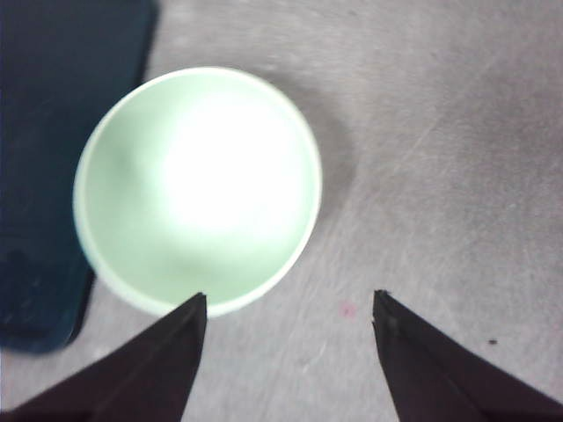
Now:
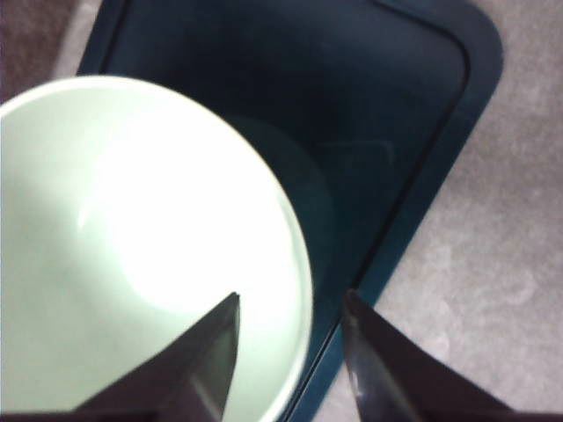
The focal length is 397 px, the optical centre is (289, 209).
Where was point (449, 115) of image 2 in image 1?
[133, 36]
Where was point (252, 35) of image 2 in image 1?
[28, 29]
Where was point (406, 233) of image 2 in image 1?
hidden
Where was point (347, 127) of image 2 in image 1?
[85, 57]
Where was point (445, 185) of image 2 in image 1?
[145, 73]
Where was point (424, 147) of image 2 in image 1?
[126, 54]
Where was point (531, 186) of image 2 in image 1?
[188, 60]
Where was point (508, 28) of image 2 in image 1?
out of view
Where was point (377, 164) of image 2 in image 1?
[105, 70]
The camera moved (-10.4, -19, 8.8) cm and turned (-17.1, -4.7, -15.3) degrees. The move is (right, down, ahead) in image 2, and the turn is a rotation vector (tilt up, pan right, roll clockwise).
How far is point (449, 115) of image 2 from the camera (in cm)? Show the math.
In image 1: (133, 36)
Lens distortion: small
Without the rotation = (133, 36) rotated by (17.1, 4.7, 15.3) degrees = (217, -164)
Shift in y = -164 − 115 = -279 px
Pixels from centre = -164 − 209 = -373 px
Depth = (focal length × move down − pixels from centre × move ahead) / shift = (397 × (-19) − (-373) × 8.8) / (-279) = (-7543 − (-3282.4)) / (-279) = -4260.6 / (-279) = 15.3 cm
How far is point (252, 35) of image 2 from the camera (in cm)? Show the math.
In image 1: (28, 29)
Lens distortion: small
Without the rotation = (28, 29) rotated by (17.1, 4.7, 15.3) degrees = (100, -203)
Shift in y = -203 − 35 = -238 px
Pixels from centre = -203 − 209 = -412 px
Depth = (focal length × move down − pixels from centre × move ahead) / shift = (397 × (-19) − (-412) × 8.8) / (-238) = (-7543 − (-3625.6)) / (-238) = -3917.4 / (-238) = 16.5 cm
